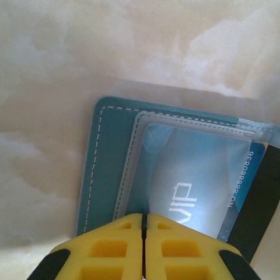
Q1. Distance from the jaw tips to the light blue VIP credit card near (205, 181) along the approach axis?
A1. The light blue VIP credit card near (205, 181): 1 centimetre.

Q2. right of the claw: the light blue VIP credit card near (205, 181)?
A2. yes

